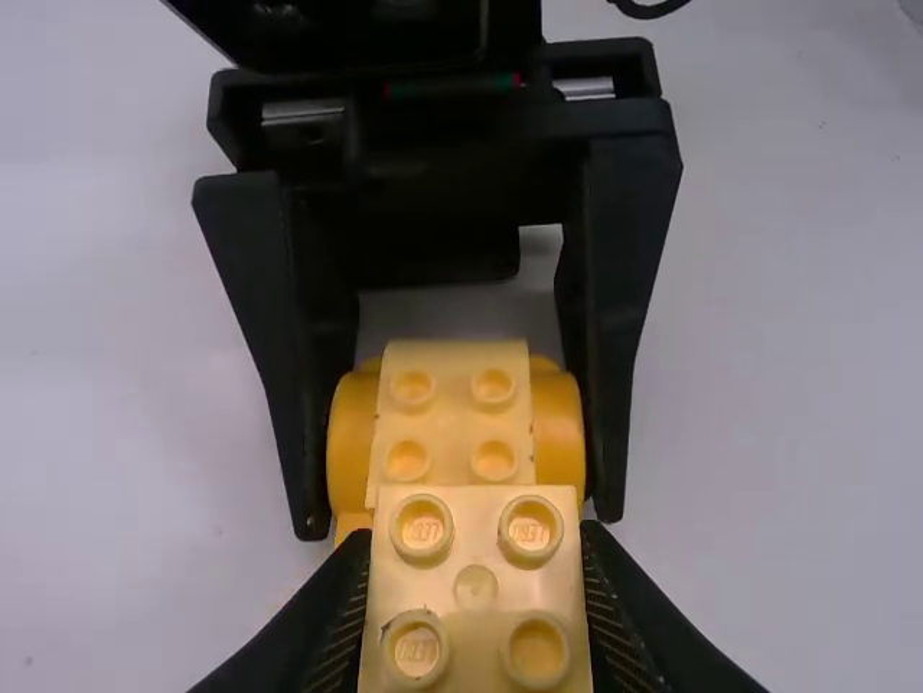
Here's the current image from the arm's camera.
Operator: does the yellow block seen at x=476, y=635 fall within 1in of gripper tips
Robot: Yes
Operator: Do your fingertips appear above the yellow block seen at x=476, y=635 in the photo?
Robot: Yes
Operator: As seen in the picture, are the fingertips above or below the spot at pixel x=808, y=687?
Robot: Above
